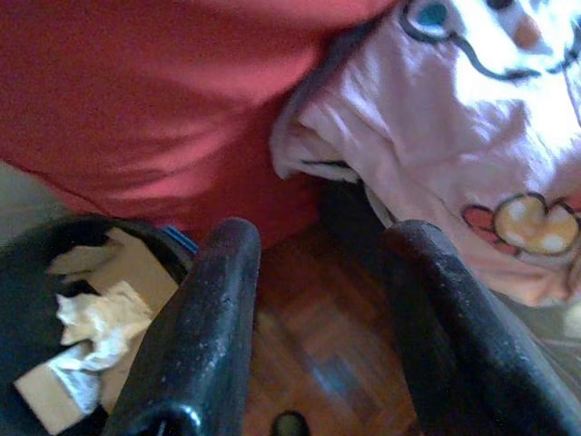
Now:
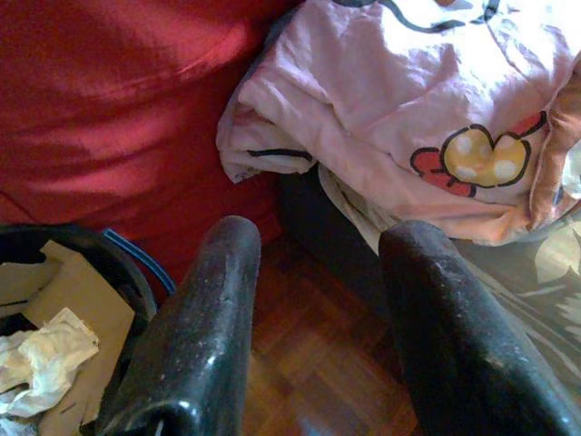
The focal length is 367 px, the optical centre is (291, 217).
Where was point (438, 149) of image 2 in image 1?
[491, 210]
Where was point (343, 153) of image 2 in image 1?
[396, 190]
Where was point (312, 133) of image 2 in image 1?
[369, 166]
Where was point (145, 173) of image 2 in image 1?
[204, 175]
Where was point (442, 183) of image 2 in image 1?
[489, 240]
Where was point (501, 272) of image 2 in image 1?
[530, 318]
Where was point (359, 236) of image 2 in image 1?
hidden
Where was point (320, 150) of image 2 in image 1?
[375, 181]
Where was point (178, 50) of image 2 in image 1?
[251, 80]
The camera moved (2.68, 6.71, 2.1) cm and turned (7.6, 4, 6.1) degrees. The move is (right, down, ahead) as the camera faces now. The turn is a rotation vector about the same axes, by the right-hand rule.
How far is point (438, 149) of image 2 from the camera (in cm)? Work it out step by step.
Same point in image 1: (491, 210)
Lens distortion: small
Without the rotation = (491, 210) rotated by (-7.6, -4, -6.1) degrees = (460, 239)
Parallax in y = 239 - 149 = 90 px
Pixels from centre = 239 - 217 = 22 px
Depth = (focal length × move down - pixels from centre × move ahead) / parallax = (367 × 6.71 - 22 × 2.1) / 90 = (2462.57 - 46.2) / 90 = 2416.37 / 90 = 26.8 cm
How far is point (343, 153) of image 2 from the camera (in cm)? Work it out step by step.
Same point in image 1: (396, 190)
Lens distortion: small
Without the rotation = (396, 190) rotated by (-7.6, -4, -6.1) degrees = (368, 229)
Parallax in y = 229 - 153 = 76 px
Pixels from centre = 229 - 217 = 12 px
Depth = (focal length × move down - pixels from centre × move ahead) / parallax = (367 × 6.71 - 12 × 2.1) / 76 = (2462.57 - 25.2) / 76 = 2437.37 / 76 = 32.1 cm
